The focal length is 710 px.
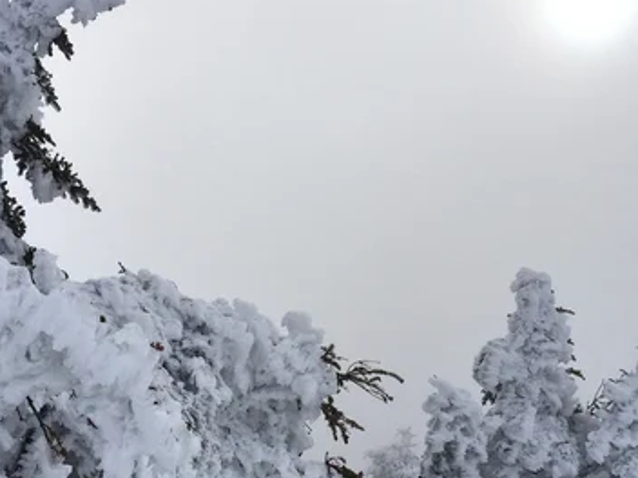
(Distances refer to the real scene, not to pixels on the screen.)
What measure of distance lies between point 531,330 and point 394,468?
77.5ft

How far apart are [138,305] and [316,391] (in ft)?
4.50

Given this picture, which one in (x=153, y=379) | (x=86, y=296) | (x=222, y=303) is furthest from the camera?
(x=222, y=303)

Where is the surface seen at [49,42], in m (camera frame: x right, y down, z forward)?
(-2.30, -1.66, 6.17)

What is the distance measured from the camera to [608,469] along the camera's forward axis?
44.3 feet

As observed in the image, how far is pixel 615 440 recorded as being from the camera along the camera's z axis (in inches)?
526

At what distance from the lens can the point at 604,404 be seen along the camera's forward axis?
14155mm

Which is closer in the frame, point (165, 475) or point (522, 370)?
point (165, 475)

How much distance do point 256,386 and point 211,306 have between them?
0.69 meters

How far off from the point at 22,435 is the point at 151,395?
1145 mm

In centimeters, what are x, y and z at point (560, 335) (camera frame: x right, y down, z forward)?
(488, 197, 1412)

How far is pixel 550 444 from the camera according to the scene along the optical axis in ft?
44.1

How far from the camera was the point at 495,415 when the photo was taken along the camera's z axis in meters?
13.9

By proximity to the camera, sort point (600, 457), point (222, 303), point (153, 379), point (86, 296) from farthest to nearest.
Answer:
point (600, 457), point (222, 303), point (86, 296), point (153, 379)

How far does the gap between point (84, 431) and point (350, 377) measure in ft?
6.28

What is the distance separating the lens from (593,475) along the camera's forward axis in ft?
44.7

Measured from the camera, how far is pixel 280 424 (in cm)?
505

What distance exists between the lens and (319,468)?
202 inches

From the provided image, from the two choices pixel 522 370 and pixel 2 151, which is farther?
pixel 522 370

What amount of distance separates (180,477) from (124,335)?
106 cm

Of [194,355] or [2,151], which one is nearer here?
[194,355]

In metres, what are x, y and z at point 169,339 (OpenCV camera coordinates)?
(-1.04, 0.71, 4.87)

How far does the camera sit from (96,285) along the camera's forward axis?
479 centimetres
